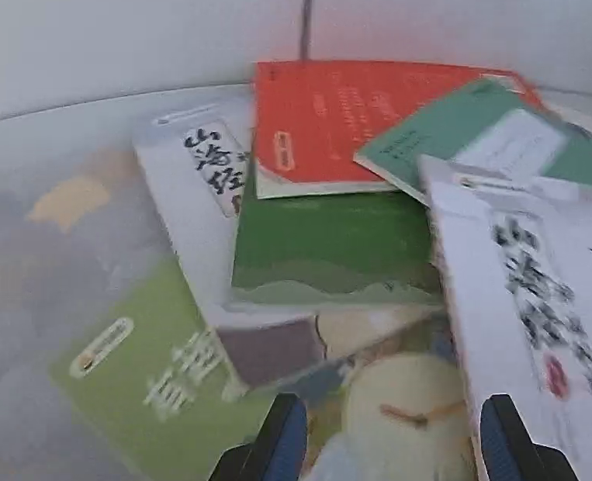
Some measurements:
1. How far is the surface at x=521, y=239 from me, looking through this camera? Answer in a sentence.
It's roughly 20.9 cm from the lens.
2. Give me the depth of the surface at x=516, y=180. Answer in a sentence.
I'd estimate 23.9 cm.
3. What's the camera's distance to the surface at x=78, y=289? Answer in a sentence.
It's 22.5 cm away.
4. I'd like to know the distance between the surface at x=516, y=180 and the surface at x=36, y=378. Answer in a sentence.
That's roughly 26.4 cm.
